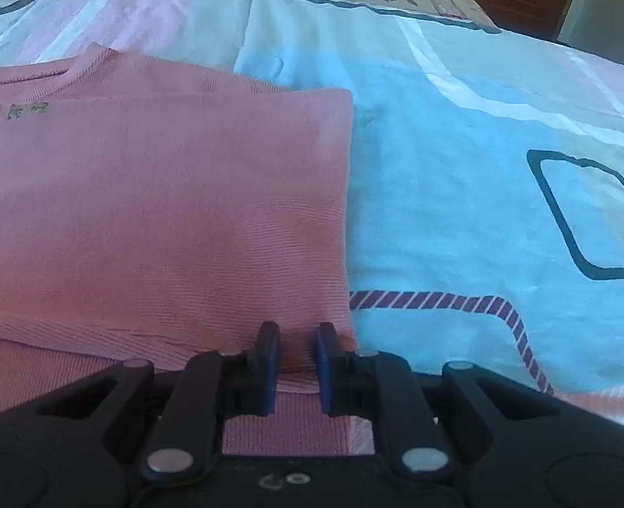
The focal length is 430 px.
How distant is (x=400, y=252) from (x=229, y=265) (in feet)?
0.267

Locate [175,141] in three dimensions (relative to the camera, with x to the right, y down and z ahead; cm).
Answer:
(-7.5, -6.2, 22.5)

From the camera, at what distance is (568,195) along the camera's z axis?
0.830ft

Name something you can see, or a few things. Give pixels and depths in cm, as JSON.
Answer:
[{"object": "sweater", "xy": [135, 212], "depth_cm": 19.2}, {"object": "pale sheet", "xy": [512, 201], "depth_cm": 24.2}]

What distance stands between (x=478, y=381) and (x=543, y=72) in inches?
16.26

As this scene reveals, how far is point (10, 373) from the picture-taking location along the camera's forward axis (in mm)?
136

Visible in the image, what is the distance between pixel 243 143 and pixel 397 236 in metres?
0.096

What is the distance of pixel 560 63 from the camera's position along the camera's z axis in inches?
15.92

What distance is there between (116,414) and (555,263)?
0.226 meters

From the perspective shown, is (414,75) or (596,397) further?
(414,75)

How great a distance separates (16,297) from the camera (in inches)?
6.12

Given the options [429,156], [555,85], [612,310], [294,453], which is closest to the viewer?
[294,453]

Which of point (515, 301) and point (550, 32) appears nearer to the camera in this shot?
point (515, 301)

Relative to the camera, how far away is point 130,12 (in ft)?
1.157

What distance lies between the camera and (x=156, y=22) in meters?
0.338

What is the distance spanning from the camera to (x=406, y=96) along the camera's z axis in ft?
0.971

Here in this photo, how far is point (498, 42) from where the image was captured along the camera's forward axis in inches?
15.85

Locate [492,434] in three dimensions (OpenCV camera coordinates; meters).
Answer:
(0.029, 0.029, 0.062)
